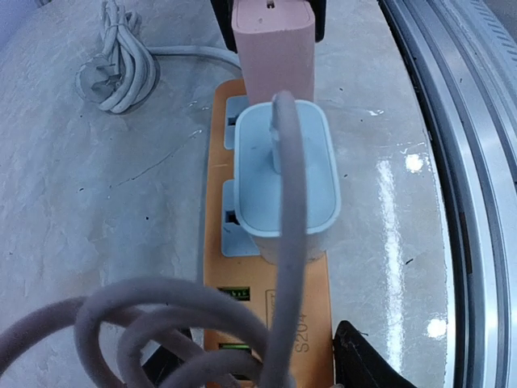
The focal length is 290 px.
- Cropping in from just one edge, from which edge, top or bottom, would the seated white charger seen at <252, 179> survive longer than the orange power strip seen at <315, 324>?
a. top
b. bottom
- b
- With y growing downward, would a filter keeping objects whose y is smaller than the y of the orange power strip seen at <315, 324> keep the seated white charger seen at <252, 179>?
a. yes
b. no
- a
